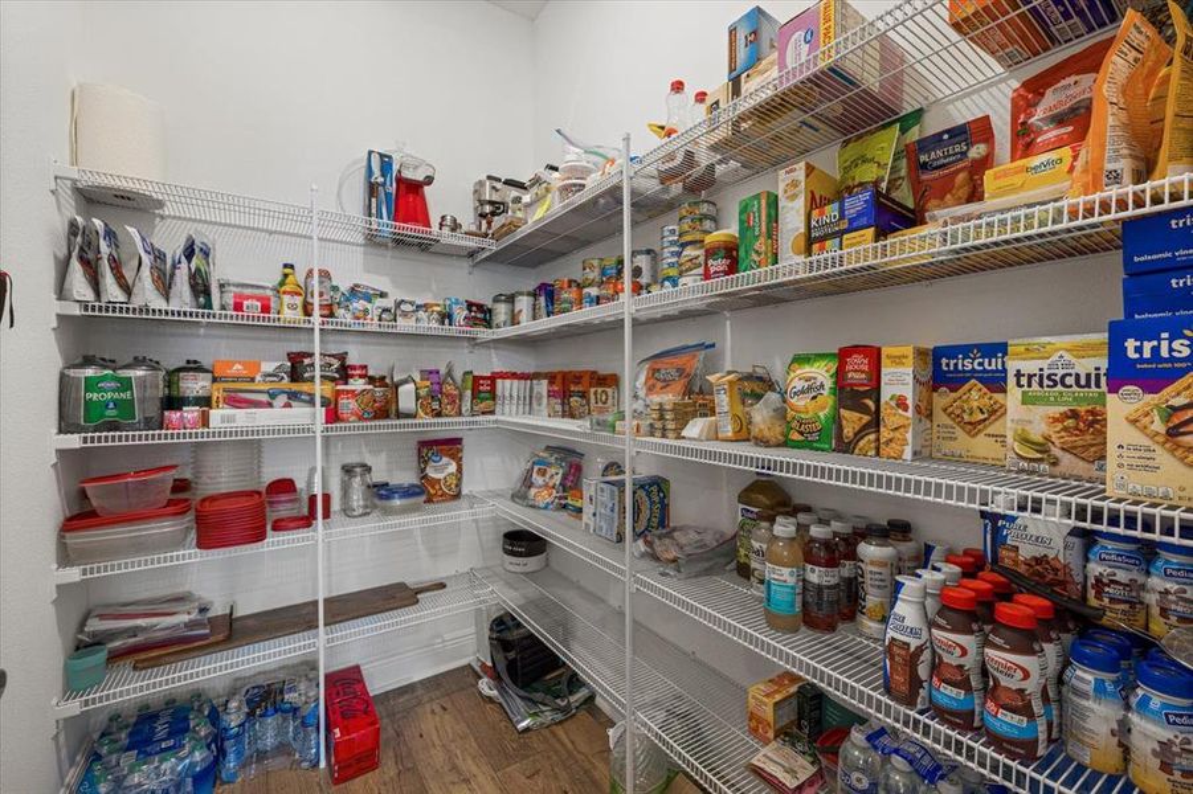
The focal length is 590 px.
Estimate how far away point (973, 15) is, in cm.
76.3
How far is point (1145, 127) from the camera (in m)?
0.630
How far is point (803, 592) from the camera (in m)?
0.955
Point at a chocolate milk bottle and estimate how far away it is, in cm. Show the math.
Position in the image: (1016, 684)
Opposite edges: (1012, 604), (1020, 760)
Span in pixels = √((1020 − 1012)² + (760 − 604)²) = 156 px
Real span ≈ 17.3 cm
Depth = focal length × real span ÷ span in pixels = 590 × 17.3 ÷ 156 = 65.4 cm
